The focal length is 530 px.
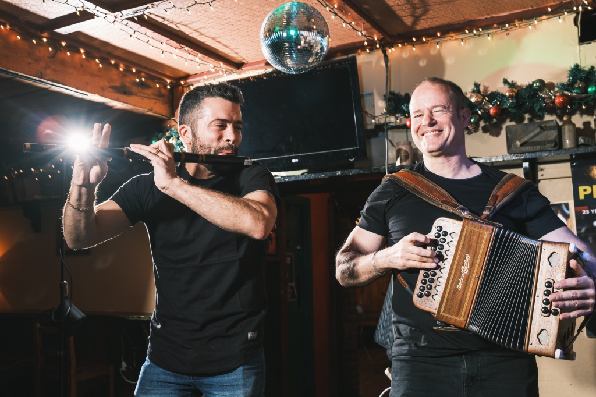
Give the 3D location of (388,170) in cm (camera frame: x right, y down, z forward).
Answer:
(63, -20, 373)

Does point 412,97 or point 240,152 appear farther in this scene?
point 240,152

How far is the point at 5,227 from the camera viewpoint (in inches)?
247

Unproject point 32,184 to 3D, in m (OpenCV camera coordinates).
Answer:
(-2.89, -0.16, 5.82)

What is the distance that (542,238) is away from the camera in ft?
6.56

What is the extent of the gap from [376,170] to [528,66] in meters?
1.22

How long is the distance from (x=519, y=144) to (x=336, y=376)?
133 inches

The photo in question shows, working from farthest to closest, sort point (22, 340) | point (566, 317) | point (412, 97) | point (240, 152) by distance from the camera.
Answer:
point (22, 340) > point (240, 152) > point (412, 97) > point (566, 317)

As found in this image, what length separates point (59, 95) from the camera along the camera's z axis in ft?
13.7

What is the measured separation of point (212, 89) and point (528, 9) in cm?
240

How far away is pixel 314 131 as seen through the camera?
12.9 ft

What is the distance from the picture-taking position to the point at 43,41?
368cm

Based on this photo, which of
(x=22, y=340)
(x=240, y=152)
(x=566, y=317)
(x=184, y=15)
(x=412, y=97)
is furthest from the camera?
(x=22, y=340)

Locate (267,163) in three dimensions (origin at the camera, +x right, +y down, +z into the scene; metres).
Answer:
(-0.24, -0.27, 4.15)

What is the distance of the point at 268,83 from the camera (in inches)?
161

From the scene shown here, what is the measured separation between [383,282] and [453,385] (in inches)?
293

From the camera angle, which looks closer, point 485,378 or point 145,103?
point 485,378

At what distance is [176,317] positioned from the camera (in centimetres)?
193

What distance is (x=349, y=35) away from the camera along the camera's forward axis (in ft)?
12.6

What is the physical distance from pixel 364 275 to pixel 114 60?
302 cm

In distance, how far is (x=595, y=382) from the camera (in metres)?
3.33

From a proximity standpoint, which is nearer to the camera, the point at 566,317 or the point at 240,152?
the point at 566,317

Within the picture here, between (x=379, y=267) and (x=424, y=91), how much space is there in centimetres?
76
